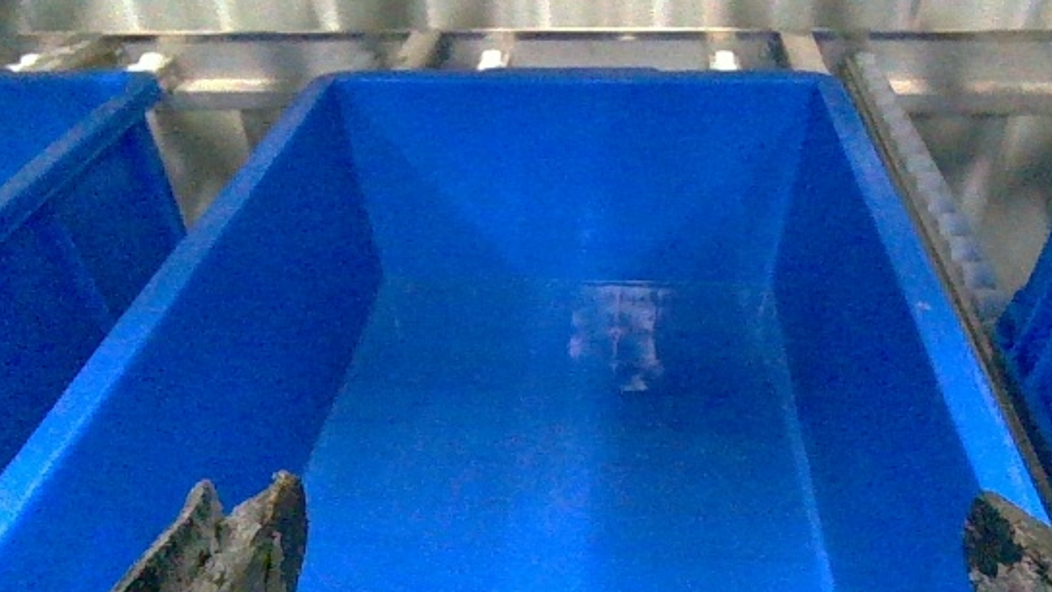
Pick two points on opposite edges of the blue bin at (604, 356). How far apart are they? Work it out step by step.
Actual size ~ 34.8 cm
Opposite edges: (37, 432), (1006, 432)
Apparent size = 1006 - 37 = 969 px
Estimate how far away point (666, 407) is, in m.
0.53
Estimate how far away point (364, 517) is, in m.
0.45
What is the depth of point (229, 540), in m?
0.09
